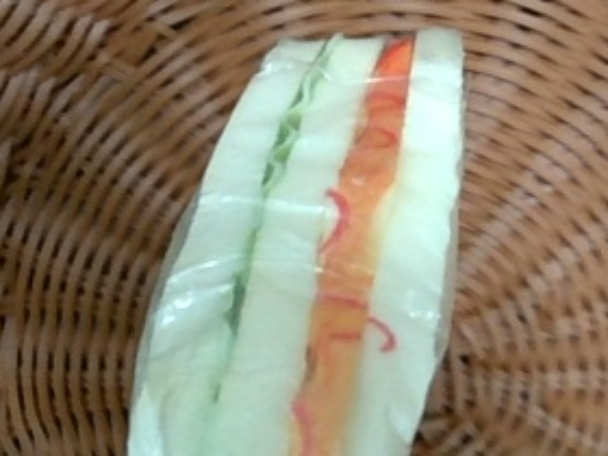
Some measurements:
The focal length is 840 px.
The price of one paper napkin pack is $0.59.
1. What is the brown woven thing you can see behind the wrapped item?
A wicker basket
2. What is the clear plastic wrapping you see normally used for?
It is used to keep food fresh and clean.
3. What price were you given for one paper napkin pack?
$0.59
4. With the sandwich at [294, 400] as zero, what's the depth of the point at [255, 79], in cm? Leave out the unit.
5.6
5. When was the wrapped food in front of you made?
Can't tell from the photo
